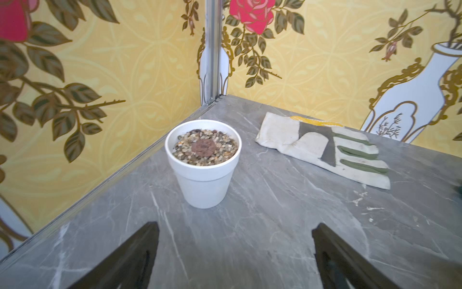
Q1. Going 20 cm along the direction the fingers point: short of the white pot near (204, 182) still? Yes or no?
A1. no

Q2. How far to the left or right of where the gripper is pointing is the white pot near (204, 182) in centimeters? Count right as positive.
A2. -3.1

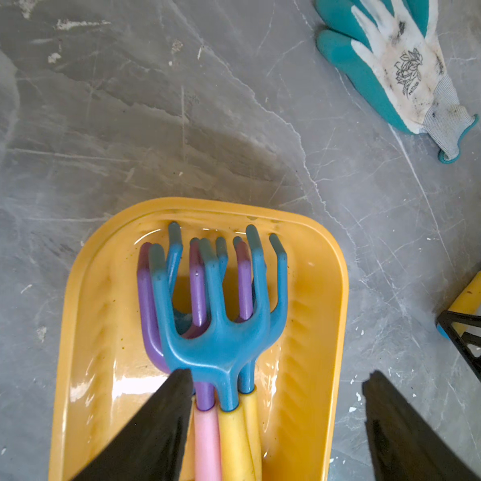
Q3. Going 9 cm along the direction the fingers point: short of the orange box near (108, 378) still? Yes or no?
A3. no

Q4. How far to the left or right of where the gripper is pointing is the orange box in centimeters? Positive means right.
A4. -11.5

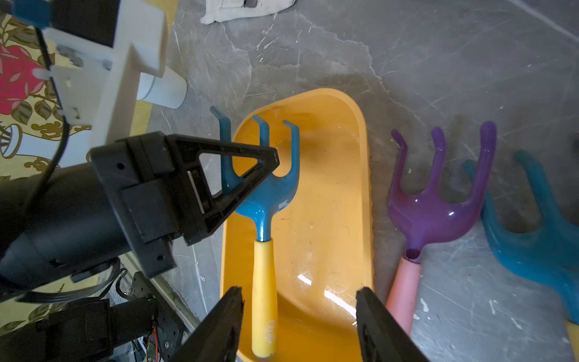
Q5. Going 2 cm along the direction the fingers point: short of the handle near (264, 299) still? Yes or no?
A5. yes

Q6. How far to the left or right of where the gripper is pointing is the handle near (264, 299) in centimeters? Positive means right.
A6. -2.6

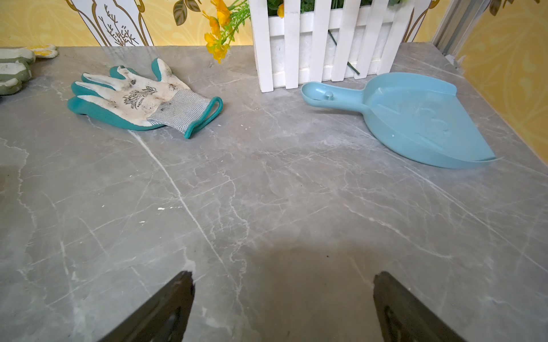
Q7. Going 40 cm along the direction the fingers point: short of the dustpan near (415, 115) still? Yes or no?
A7. no

Q8. How far to the left or right of where the gripper is pointing is the dustpan in centimeters? Count right as positive.
A8. 16.4

